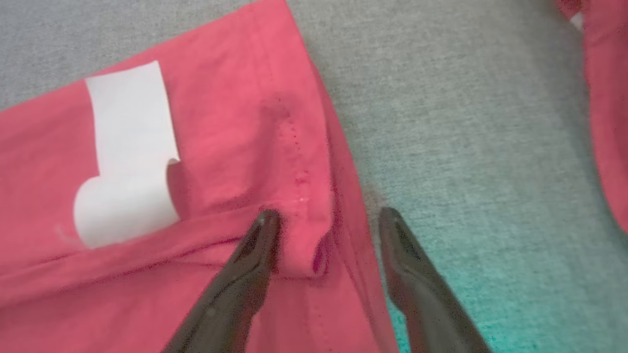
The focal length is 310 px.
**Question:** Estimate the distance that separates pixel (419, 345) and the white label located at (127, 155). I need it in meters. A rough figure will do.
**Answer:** Estimated: 0.10 meters.

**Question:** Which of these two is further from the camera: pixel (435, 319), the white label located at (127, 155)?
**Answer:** the white label located at (127, 155)

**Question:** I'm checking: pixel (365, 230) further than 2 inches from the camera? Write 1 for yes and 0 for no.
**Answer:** 1

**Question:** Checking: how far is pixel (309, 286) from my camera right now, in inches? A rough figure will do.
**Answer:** Somewhere near 4 inches.

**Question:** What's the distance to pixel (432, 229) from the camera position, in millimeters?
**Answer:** I'd say 96 millimeters.

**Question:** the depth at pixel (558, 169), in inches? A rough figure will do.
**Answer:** Roughly 4 inches.

